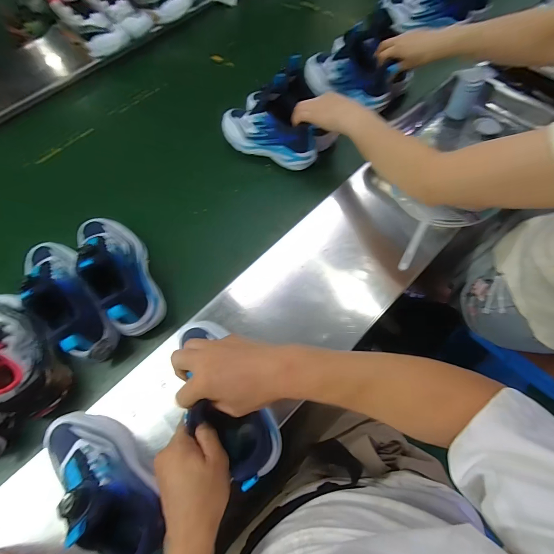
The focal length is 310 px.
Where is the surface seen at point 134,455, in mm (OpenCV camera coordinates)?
(-205, 262, 451)

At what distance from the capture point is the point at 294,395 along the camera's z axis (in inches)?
12.17

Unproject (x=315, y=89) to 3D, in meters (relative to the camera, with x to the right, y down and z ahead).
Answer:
(0.104, -0.478, 0.802)

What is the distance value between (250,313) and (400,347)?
75.9 cm

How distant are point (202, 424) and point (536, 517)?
32.3 centimetres

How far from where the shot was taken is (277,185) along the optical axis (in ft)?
2.48

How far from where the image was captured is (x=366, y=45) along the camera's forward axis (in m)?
0.70

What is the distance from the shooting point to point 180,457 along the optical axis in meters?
0.34

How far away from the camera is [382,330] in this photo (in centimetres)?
110.9

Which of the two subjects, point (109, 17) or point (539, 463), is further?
point (109, 17)

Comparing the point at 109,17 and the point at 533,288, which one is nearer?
the point at 533,288

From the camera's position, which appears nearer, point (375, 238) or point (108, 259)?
point (108, 259)

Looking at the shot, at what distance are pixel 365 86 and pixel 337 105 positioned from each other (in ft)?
0.79

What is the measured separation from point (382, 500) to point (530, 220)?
1.957ft

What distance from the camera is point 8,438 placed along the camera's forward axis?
19.86 inches

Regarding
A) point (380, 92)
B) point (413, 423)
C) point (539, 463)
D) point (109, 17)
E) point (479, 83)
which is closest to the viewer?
point (539, 463)

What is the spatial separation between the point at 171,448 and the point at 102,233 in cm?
42.5

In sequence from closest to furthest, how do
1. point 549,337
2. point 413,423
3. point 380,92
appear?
point 413,423 < point 549,337 < point 380,92

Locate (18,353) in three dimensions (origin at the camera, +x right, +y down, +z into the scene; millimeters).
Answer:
(-391, 119, 492)

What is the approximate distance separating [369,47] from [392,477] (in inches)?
33.77

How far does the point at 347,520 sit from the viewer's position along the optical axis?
32.8 centimetres

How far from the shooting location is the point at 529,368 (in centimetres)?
64.5

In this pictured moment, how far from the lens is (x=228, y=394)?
32.0cm
